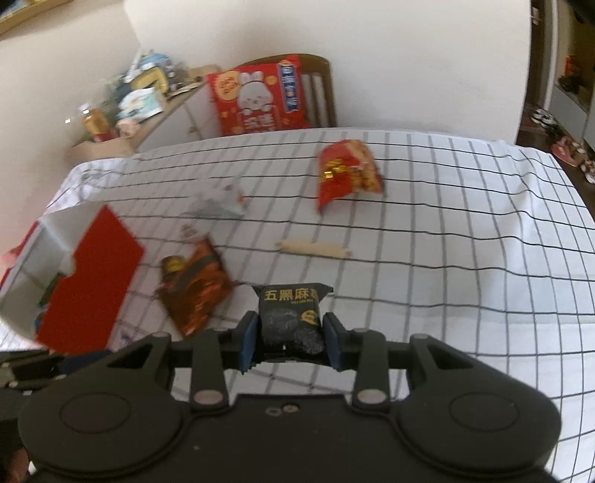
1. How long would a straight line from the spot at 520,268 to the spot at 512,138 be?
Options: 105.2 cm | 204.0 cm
105.2 cm
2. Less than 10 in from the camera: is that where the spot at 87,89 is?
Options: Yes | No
No
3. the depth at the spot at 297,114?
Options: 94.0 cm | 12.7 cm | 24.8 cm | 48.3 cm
94.0 cm
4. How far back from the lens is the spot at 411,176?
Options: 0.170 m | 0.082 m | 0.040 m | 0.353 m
0.353 m
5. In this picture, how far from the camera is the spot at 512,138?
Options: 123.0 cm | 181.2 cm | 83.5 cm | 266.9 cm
83.5 cm
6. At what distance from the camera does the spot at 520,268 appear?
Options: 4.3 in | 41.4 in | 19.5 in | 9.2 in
9.2 in
